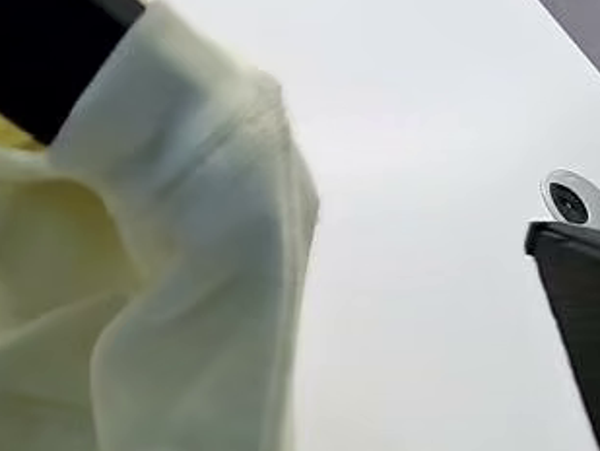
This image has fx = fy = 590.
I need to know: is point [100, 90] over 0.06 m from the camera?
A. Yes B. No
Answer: A. Yes
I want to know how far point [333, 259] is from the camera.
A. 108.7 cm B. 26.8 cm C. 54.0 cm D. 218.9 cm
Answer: B. 26.8 cm
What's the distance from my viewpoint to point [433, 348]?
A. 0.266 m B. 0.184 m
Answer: A. 0.266 m
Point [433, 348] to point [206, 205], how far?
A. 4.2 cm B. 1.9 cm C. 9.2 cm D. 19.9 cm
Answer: D. 19.9 cm
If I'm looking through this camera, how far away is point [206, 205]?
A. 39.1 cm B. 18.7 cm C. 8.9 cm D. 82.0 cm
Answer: C. 8.9 cm
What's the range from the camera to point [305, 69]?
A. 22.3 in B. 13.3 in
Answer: B. 13.3 in
